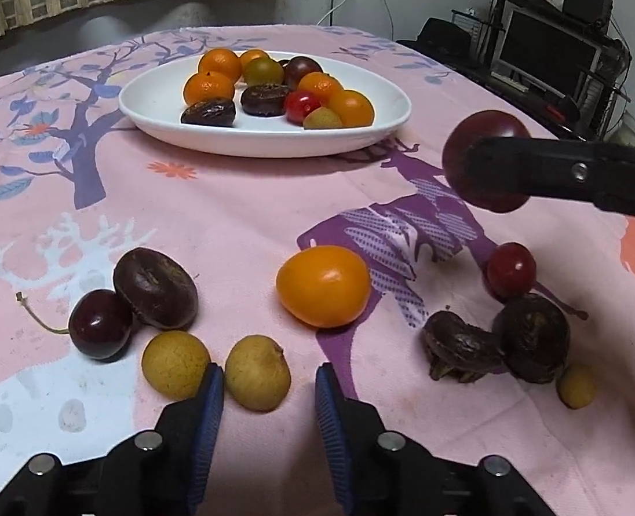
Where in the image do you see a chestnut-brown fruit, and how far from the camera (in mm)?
[156,287], 124 mm

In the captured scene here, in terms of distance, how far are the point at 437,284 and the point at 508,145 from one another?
0.321 ft

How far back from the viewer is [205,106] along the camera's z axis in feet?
0.781

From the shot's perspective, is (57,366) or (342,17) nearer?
(57,366)

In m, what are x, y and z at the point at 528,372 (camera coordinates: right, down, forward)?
(0.101, 0.050, 0.140)

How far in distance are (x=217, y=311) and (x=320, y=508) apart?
92 mm

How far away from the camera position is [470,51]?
43.00 inches

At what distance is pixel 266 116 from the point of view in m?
0.287

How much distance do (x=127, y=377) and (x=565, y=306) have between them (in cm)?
24.5

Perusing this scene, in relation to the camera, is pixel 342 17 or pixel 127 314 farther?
pixel 342 17

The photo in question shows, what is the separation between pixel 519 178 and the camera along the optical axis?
0.096 metres

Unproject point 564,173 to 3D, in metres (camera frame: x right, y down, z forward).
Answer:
(0.073, -0.026, 0.084)

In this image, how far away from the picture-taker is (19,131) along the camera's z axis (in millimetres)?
254

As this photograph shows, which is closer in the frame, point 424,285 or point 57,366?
point 57,366

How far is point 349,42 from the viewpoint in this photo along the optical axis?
1.934ft

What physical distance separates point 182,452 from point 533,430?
14.7cm

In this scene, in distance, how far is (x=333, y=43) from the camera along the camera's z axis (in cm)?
56.7

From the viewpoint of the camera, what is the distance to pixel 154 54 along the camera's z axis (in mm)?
415
